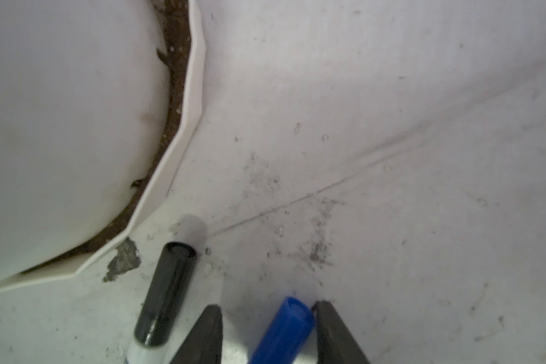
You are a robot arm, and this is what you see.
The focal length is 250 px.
end effector centering move for the blue cap (cm; positive means right and up): [+0.5, -0.7]
